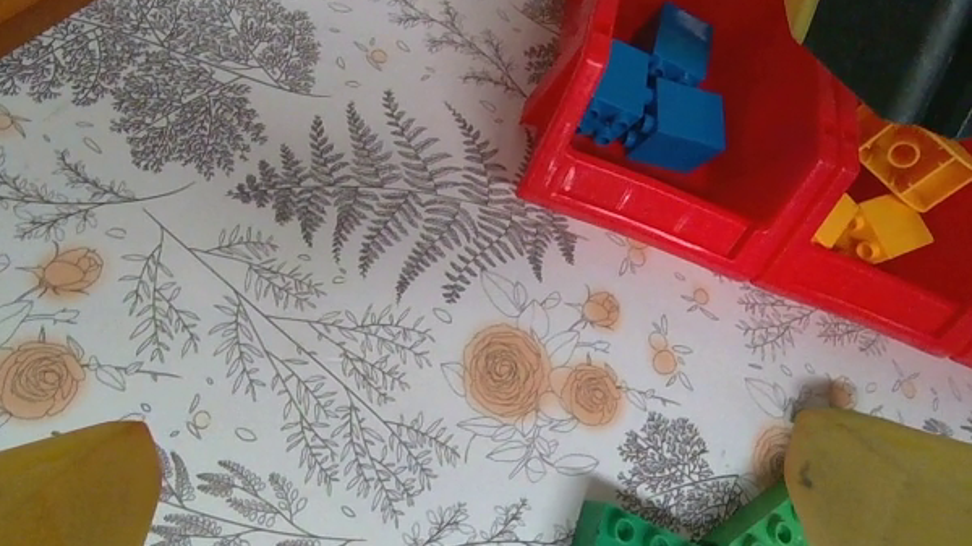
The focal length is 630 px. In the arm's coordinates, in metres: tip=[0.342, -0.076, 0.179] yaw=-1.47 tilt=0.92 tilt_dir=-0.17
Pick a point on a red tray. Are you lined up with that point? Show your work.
Red tray: at (648, 216)
Where the gripper would land if lowered straight down: (325, 479)
Gap right in the image ≈ 0.128 m
Gap up in the image ≈ 0.108 m
Image right, in the arm's axes = (cos(yaw), sin(yaw)) = (cos(-1.47), sin(-1.47)) = (0.101, -0.995)
Image up, in the arm's axes = (-sin(yaw), cos(yaw)) = (0.995, 0.101)
Move = gap right * image right + gap up * image up = 0.128 * (0.101, -0.995) + 0.108 * (0.995, 0.101) = (0.120, -0.116) m
Target = tip + move = (0.342, -0.076) + (0.120, -0.116) = (0.462, -0.192) m
Length of the move = sqrt(0.120^2 + (-0.116)^2) = 0.167 m
Lined up (within 0.02 m)? 0.167 >= 0.02, so no
